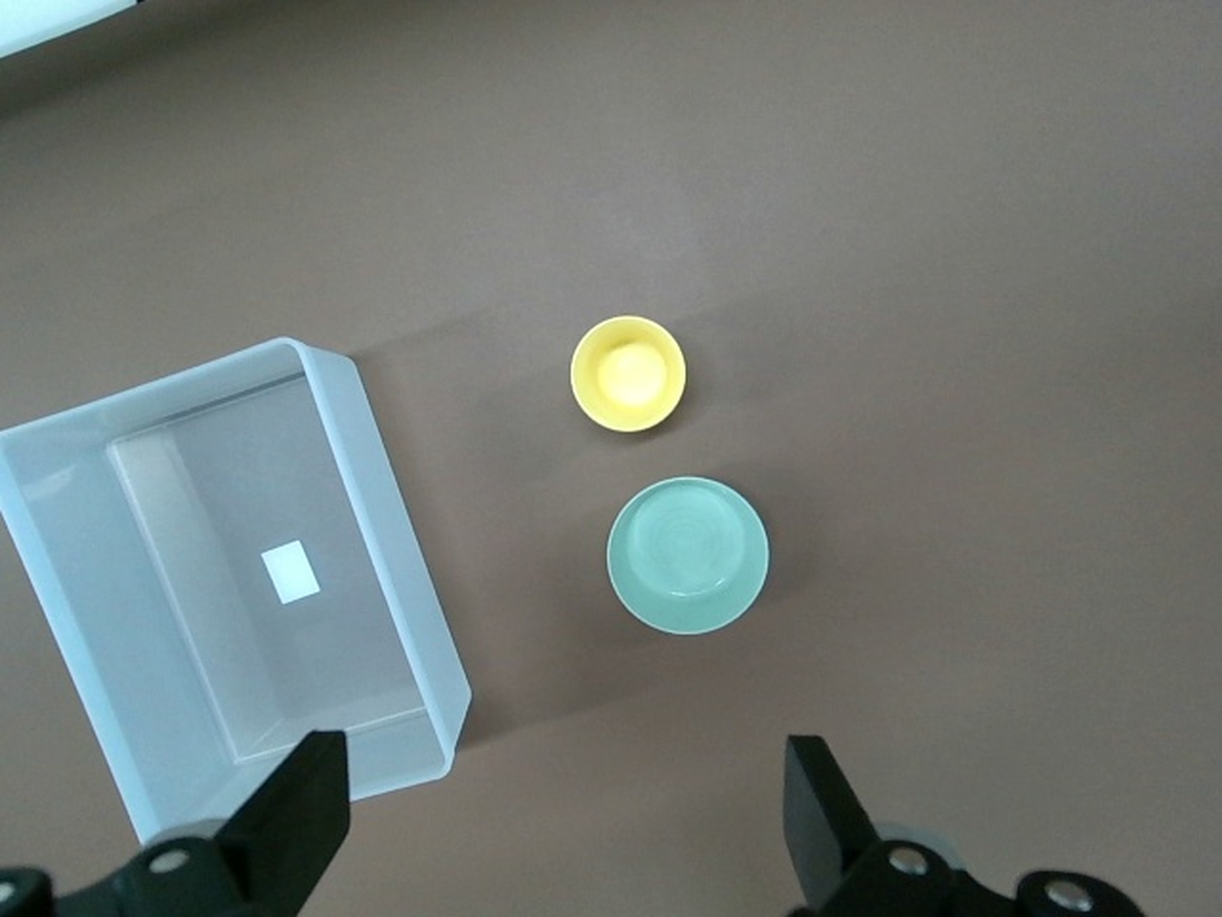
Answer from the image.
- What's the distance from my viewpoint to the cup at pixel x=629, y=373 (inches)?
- It's about 22.1 in away.
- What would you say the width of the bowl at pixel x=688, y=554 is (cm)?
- It's about 12.4 cm across.
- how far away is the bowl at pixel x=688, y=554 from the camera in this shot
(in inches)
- That's 23.2 in.
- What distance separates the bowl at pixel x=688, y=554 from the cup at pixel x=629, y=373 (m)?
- They're about 0.151 m apart.
